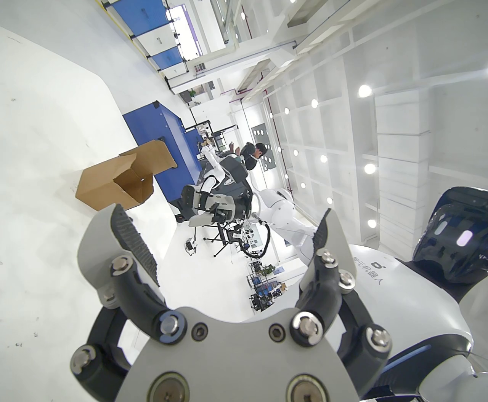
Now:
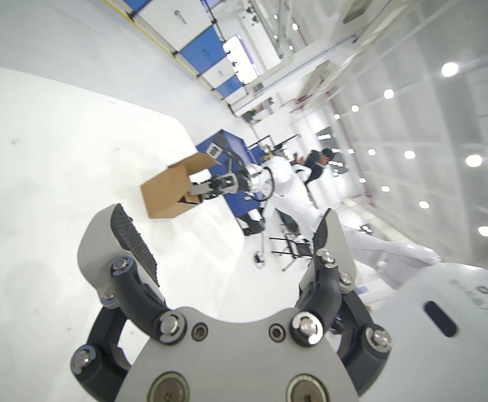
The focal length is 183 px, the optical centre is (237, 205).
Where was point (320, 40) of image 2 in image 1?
[265, 36]
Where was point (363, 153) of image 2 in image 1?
[288, 153]
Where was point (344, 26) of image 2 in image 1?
[288, 29]
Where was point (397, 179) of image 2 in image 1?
[312, 178]
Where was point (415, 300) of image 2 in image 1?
hidden
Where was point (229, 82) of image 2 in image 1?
[168, 53]
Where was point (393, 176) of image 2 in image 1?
[309, 175]
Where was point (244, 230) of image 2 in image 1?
[176, 216]
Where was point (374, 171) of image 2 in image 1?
[295, 170]
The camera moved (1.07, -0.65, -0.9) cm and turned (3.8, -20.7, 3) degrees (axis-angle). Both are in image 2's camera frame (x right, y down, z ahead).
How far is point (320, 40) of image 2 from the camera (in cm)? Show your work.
Same point in image 1: (265, 36)
Lens distortion: too large to triangulate
Depth by eye ≈ 419.0 cm
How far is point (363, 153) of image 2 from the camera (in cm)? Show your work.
Same point in image 1: (288, 153)
Lens distortion: small
With the camera's turn undone = (288, 153) rotated by (-3.8, 20.7, -3) degrees = (366, 153)
Disparity in x = 366 - 363 = 3 px, too small to triangulate
Depth by eye ≈ 573.3 cm
